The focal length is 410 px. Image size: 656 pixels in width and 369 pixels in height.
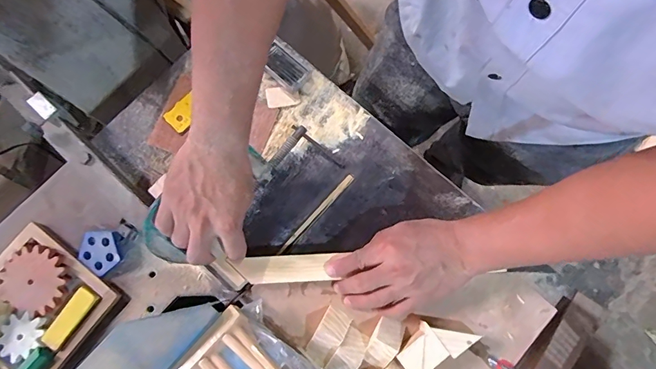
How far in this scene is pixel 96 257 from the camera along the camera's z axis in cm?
53.1

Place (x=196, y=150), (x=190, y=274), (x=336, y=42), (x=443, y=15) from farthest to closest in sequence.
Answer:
1. (x=336, y=42)
2. (x=190, y=274)
3. (x=443, y=15)
4. (x=196, y=150)

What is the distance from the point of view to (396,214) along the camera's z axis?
547 mm

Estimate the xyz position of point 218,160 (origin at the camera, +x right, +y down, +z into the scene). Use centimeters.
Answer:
(-11.5, -2.5, 43.3)

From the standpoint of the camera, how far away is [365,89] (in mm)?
642

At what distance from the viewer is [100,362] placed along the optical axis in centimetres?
42.8

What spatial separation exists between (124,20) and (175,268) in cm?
47.1

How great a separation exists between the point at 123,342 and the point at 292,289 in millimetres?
195

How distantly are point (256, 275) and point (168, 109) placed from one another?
0.887 feet

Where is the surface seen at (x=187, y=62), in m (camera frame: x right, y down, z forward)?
(-0.204, -0.177, 0.597)

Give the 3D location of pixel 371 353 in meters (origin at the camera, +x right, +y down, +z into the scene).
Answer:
(0.052, 0.202, 0.492)

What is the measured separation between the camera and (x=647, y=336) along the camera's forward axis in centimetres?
123.7

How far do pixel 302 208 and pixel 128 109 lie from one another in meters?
0.29

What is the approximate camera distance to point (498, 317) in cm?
51.3

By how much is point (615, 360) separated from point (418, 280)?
115.0cm

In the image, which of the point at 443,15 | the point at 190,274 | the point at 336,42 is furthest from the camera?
the point at 336,42

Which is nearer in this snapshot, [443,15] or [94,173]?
[443,15]

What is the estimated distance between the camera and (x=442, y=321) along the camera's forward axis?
20.04 inches

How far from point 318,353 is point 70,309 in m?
0.31

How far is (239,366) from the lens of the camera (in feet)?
1.45

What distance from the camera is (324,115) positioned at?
58.1 cm

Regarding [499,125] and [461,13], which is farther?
[499,125]

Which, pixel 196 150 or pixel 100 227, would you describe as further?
pixel 100 227
